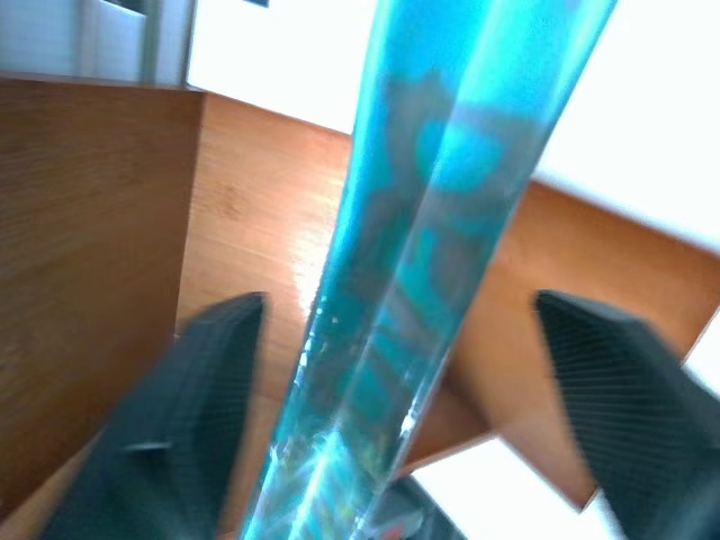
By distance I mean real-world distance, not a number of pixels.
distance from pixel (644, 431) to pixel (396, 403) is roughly 1.9 inches
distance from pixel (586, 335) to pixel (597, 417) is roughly 0.6 inches
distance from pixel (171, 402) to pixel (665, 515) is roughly 2.9 inches
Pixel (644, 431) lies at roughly 2.7 inches from the camera.
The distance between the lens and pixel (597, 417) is 3.2 inches.
